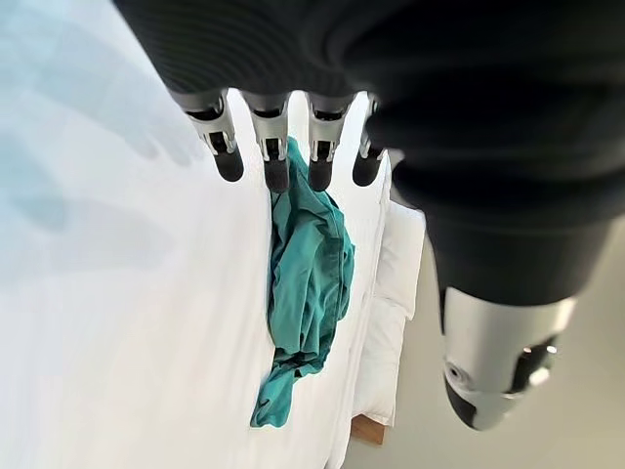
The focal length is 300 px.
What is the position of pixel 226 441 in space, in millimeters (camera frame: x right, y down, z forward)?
(-117, 237, 385)

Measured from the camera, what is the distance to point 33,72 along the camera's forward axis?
0.574 feet

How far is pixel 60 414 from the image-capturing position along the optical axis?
0.620 feet

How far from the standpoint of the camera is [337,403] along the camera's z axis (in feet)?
3.291

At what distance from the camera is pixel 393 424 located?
1.179m

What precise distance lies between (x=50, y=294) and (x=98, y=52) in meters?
0.160

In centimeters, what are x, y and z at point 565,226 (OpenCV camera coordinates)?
(4.3, -0.5, 5.4)

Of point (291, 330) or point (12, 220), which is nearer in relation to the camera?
point (12, 220)

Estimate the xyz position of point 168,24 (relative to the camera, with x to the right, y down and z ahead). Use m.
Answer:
(-0.032, -0.048, 0.064)

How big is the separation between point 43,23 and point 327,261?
1.273ft

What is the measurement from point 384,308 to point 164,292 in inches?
40.19

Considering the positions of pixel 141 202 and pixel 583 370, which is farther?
pixel 583 370

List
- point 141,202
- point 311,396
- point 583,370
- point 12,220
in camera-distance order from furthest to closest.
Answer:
point 583,370, point 311,396, point 141,202, point 12,220

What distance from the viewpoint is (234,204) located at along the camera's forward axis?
35.4 centimetres

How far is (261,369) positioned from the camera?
0.467 meters

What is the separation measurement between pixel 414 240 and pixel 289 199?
870 millimetres

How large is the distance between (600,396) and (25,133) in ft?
5.268

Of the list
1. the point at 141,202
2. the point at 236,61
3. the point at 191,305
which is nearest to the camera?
the point at 236,61

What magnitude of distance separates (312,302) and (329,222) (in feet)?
0.418

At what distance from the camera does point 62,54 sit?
18.6 cm

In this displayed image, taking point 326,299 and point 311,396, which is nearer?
point 326,299

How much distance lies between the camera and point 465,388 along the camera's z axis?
0.091 m

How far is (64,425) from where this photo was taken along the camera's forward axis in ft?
0.632
